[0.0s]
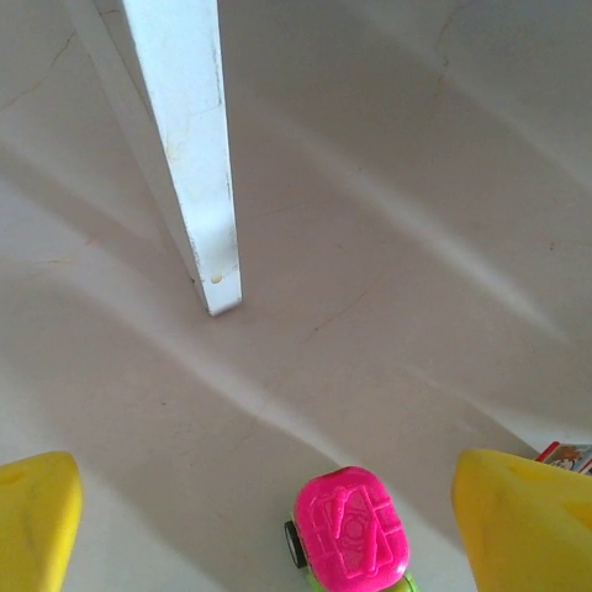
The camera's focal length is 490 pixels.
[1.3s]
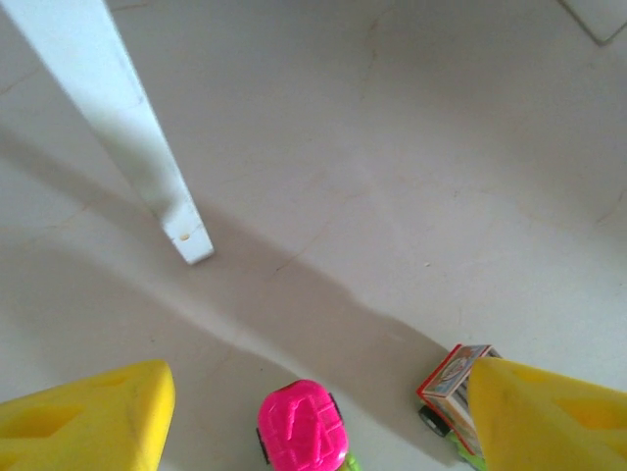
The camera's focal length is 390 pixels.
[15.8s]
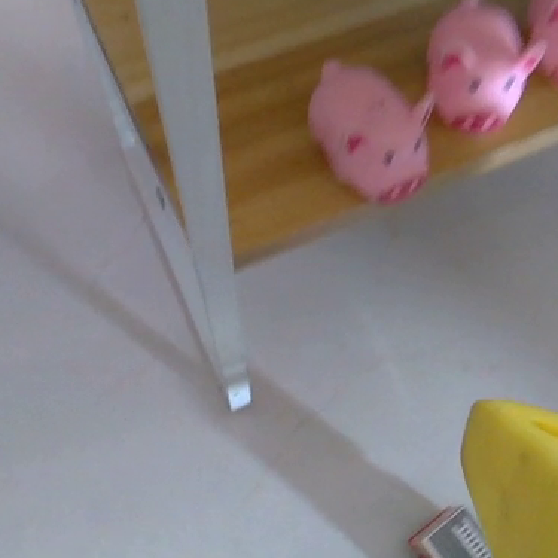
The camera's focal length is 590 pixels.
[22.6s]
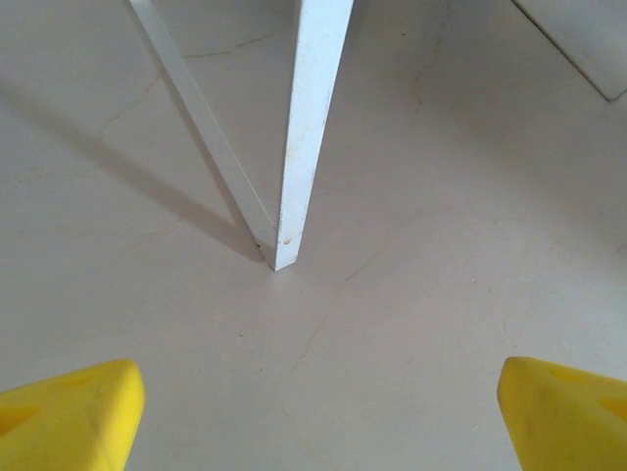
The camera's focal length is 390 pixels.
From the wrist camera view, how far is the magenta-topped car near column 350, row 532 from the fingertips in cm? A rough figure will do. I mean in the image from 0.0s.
4
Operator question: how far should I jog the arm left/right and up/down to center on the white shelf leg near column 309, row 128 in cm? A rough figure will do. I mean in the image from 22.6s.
0 left, 5 up
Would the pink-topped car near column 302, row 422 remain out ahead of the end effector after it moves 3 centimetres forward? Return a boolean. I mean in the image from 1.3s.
False
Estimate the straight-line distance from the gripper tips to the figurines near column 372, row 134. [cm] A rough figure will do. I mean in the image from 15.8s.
12
